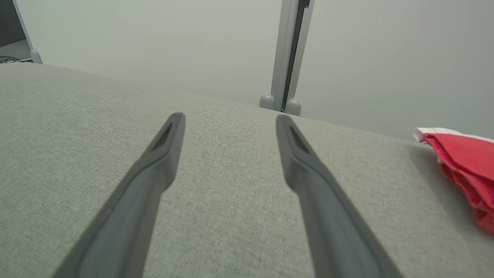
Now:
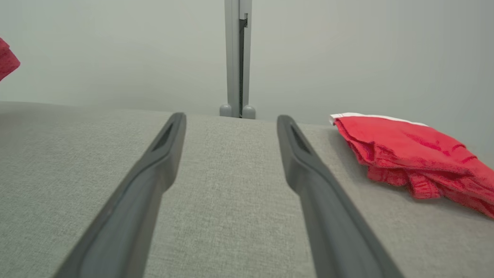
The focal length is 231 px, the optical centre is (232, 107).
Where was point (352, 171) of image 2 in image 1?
[454, 211]
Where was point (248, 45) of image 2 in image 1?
[304, 29]
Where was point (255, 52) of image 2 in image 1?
[312, 38]
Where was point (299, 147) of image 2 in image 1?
on the gripper
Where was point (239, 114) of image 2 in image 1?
[281, 108]
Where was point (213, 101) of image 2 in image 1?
[255, 88]
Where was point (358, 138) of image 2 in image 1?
[470, 169]
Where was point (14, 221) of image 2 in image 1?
[19, 211]
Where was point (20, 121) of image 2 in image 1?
[51, 86]
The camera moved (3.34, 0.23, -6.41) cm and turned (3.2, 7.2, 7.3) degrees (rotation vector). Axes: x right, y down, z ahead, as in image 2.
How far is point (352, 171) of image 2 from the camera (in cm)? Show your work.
Match in image 1: (454, 211)
Lens distortion: too large to triangulate
Depth by eye ≈ 27.0 cm
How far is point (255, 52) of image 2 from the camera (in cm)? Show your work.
Match in image 1: (312, 38)
Lens distortion: small
With the camera's turn undone = (312, 38) rotated by (-3.2, -7.2, -7.3) degrees = (272, 46)
Parallax in x = 272 - 255 = 17 px
Pixels from centre = 272 - 232 = 40 px
Depth = (focal length × move right - pixels from centre × move ahead) / parallax = (231 × 3.34 - 40 × (-6.41)) / 17 = (771.54 - (-256.4)) / 17 = 1027.94 / 17 = 60.5 cm
